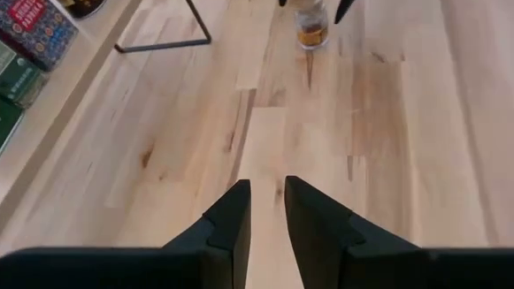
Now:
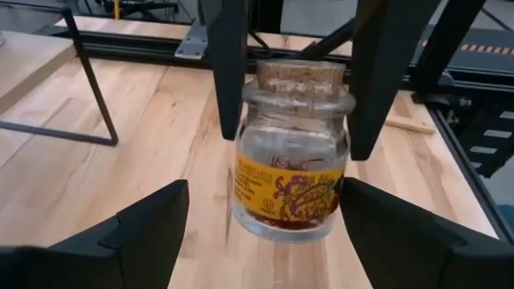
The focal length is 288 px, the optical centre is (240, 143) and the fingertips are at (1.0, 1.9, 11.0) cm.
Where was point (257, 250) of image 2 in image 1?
[336, 87]
